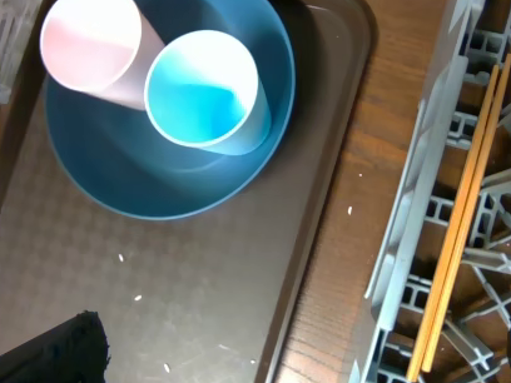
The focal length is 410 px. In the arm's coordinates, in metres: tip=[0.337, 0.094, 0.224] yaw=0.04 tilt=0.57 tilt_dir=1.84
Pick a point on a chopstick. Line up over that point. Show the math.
Chopstick: at (467, 219)
Where the gripper would land: (340, 276)
Gap right in the image ≈ 0.078 m
Gap up in the image ≈ 0.039 m
Image right, in the arm's axes = (cos(yaw), sin(yaw)) = (cos(0.04), sin(0.04)) = (0.999, 0.040)
Image up, in the arm's axes = (-sin(yaw), cos(yaw)) = (-0.040, 0.999)
Move = gap right × image right + gap up × image up = 0.078 × (0.999, 0.040) + 0.039 × (-0.040, 0.999) = (0.076, 0.042) m
Goal = tip + move = (0.337, 0.094) + (0.076, 0.042) = (0.413, 0.136) m
Distance to move = √(0.076² + 0.042²) = 0.087 m
Lined up to begin with (within 0.02 m)? 0.087 ≥ 0.02, so no
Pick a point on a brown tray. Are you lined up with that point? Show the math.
Brown tray: at (189, 280)
Where the gripper would land: (340, 276)
Gap right in the image ≈ -0.125 m
Gap up in the image ≈ -0.006 m
Image right, in the arm's axes = (cos(yaw), sin(yaw)) = (cos(0.04), sin(0.04)) = (0.999, 0.040)
Image up, in the arm's axes = (-sin(yaw), cos(yaw)) = (-0.040, 0.999)
Move = gap right × image right + gap up × image up = -0.125 × (0.999, 0.040) + (-0.006) × (-0.040, 0.999) = (-0.125, -0.011) m
Goal = tip + move = (0.337, 0.094) + (-0.125, -0.011) = (0.212, 0.083) m
Distance to move = √((-0.125)² + (-0.011)²) = 0.125 m
Lined up (within 0.02 m)? 0.125 ≥ 0.02, so no
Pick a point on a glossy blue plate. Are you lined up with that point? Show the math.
Glossy blue plate: at (155, 179)
Where the gripper would land: (340, 276)
Gap right in the image ≈ -0.156 m
Gap up in the image ≈ 0.079 m
Image right, in the arm's axes = (cos(yaw), sin(yaw)) = (cos(0.04), sin(0.04)) = (0.999, 0.040)
Image up, in the arm's axes = (-sin(yaw), cos(yaw)) = (-0.040, 0.999)
Move = gap right × image right + gap up × image up = -0.156 × (0.999, 0.040) + 0.079 × (-0.040, 0.999) = (-0.159, 0.073) m
Goal = tip + move = (0.337, 0.094) + (-0.159, 0.073) = (0.178, 0.167) m
Distance to move = √((-0.159)² + 0.073²) = 0.175 m
Lined up (within 0.02 m)? 0.175 ≥ 0.02, so no
